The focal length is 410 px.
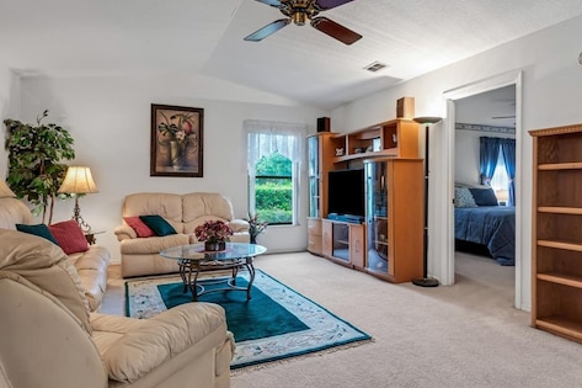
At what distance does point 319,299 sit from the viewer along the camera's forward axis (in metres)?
3.98

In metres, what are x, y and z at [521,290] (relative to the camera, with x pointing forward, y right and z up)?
(3.57, 2.06, -0.86)

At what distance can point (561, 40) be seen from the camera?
10.3 feet

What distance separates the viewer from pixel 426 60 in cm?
437

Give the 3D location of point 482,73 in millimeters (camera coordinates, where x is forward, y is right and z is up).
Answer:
(3918, 1929, 1213)

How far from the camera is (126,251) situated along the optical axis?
497 centimetres

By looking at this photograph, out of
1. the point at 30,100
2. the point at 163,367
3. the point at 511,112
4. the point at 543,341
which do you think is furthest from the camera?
the point at 511,112

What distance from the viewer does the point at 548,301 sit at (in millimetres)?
3181

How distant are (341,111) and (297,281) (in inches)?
124

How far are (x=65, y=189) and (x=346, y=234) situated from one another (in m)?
3.55

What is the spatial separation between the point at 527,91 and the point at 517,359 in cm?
225

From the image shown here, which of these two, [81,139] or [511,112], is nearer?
[81,139]

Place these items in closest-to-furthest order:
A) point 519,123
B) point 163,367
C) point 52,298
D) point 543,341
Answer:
point 52,298, point 163,367, point 543,341, point 519,123

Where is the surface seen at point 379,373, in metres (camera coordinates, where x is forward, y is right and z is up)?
(2.45, 0.53, -1.06)

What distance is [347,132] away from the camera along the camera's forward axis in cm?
633

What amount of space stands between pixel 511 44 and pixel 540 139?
43.3 inches

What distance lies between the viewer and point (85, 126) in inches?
226

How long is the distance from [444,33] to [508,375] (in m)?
2.90

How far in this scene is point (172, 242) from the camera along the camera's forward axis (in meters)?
5.09

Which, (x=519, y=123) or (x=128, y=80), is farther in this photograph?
(x=128, y=80)

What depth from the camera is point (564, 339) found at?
2889mm

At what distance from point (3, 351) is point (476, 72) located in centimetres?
427
